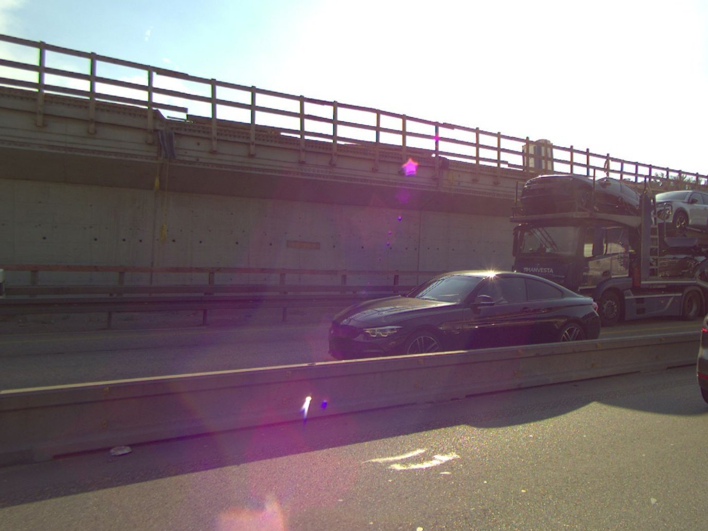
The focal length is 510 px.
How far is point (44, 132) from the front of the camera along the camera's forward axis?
12.9 metres

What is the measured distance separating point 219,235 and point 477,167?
10116 millimetres

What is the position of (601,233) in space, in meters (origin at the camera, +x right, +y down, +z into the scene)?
(6.16, -0.77, 12.32)

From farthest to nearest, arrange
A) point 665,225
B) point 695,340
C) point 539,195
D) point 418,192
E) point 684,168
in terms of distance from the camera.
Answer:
1. point 684,168
2. point 418,192
3. point 665,225
4. point 539,195
5. point 695,340

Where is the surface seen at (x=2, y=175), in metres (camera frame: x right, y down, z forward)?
(-9.00, -2.22, 13.37)

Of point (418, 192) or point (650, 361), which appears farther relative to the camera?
point (418, 192)

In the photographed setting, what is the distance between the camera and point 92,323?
37.4 feet

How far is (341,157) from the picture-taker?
1675 centimetres

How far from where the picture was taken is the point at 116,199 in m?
14.6

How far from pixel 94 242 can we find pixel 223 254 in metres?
3.54

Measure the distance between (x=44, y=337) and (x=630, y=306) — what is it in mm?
13651

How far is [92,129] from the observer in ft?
43.8

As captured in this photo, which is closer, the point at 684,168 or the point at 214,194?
the point at 214,194

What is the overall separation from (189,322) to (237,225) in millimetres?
4996

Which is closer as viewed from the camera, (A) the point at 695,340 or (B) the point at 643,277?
(A) the point at 695,340

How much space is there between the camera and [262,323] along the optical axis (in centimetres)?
1187

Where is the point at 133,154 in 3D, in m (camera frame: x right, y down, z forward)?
(-5.90, -2.85, 13.82)

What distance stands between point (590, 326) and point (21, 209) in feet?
45.7

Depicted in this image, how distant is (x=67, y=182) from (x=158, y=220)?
2.48m

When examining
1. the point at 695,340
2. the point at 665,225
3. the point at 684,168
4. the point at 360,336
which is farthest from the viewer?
the point at 684,168

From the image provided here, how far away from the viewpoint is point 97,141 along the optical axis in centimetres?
1337

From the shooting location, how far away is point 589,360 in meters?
6.78

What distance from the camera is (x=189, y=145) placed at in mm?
14483
